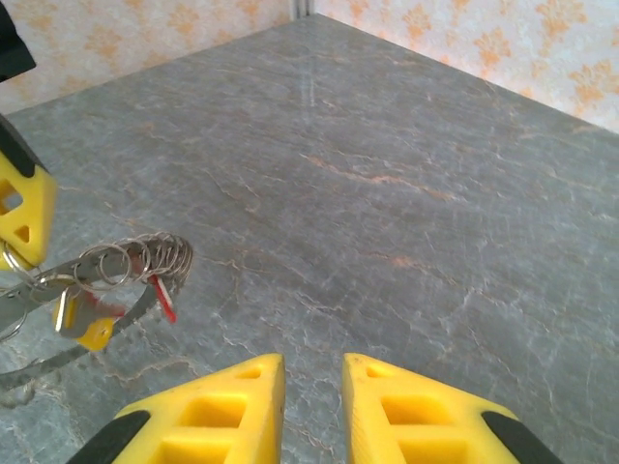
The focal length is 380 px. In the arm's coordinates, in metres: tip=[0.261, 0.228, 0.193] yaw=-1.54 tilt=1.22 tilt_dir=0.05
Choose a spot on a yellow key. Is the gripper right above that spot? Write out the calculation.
Yellow key: at (94, 334)
Spot straight below the gripper: below the picture
Error right in the picture: about -0.107 m
Error up in the picture: about 0.047 m
Picture right, in the arm's axes = (cos(yaw), sin(yaw)) = (cos(-1.54), sin(-1.54)) = (0.031, -1.000)
Picture up, in the arm's axes = (-sin(yaw), cos(yaw)) = (1.000, 0.031)
Move = error right * picture right + error up * picture up = -0.107 * (0.031, -1.000) + 0.047 * (1.000, 0.031) = (0.044, 0.108) m
Target = tip + move = (0.261, 0.228) + (0.044, 0.108) = (0.305, 0.336) m
Length of the move = sqrt(0.044^2 + 0.108^2) = 0.117 m
Lined up (within 0.02 m)? 0.117 >= 0.02, so no
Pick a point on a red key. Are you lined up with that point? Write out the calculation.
Red key: at (164, 296)
Spot straight below the gripper: below the picture
Error right in the picture: about -0.085 m
Error up in the picture: about 0.078 m
Picture right, in the arm's axes = (cos(yaw), sin(yaw)) = (cos(-1.54), sin(-1.54)) = (0.031, -1.000)
Picture up, in the arm's axes = (-sin(yaw), cos(yaw)) = (1.000, 0.031)
Move = error right * picture right + error up * picture up = -0.085 * (0.031, -1.000) + 0.078 * (1.000, 0.031) = (0.075, 0.087) m
Target = tip + move = (0.261, 0.228) + (0.075, 0.087) = (0.336, 0.315) m
Length of the move = sqrt(0.075^2 + 0.087^2) = 0.115 m
Lined up (within 0.02 m)? 0.115 >= 0.02, so no
